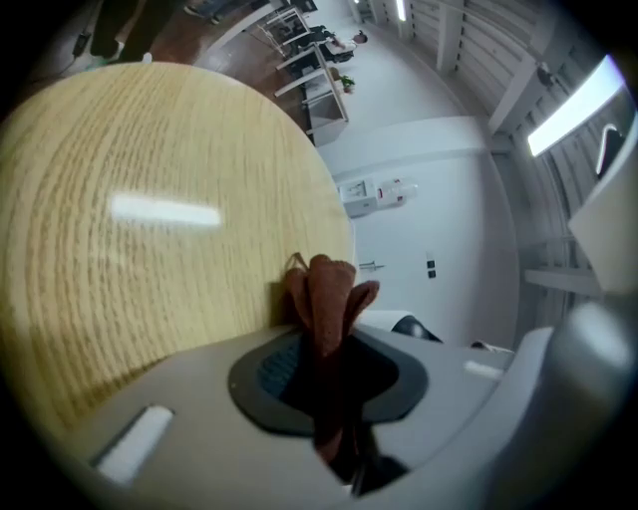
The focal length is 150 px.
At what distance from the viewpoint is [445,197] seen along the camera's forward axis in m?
1.365

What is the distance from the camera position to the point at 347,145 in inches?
63.28

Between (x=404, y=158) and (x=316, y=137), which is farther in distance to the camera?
(x=316, y=137)

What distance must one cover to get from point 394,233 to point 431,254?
1.562ft

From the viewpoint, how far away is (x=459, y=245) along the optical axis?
1310 mm

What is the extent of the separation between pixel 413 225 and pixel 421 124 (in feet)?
4.046

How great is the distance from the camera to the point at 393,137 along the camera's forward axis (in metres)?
1.399

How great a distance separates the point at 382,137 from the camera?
144.6cm

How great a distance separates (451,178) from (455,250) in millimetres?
826

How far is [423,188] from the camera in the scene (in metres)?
1.460

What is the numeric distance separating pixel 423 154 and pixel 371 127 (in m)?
0.874

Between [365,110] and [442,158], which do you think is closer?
[442,158]

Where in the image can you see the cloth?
(324, 294)

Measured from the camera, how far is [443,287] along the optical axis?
1362 mm

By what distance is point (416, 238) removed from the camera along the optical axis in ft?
4.945

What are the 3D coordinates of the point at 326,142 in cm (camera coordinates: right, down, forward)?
(8.2, -154.3, 196.3)

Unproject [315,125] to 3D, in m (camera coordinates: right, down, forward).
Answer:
(-0.088, -1.977, 2.037)

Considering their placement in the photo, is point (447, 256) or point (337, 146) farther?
point (337, 146)
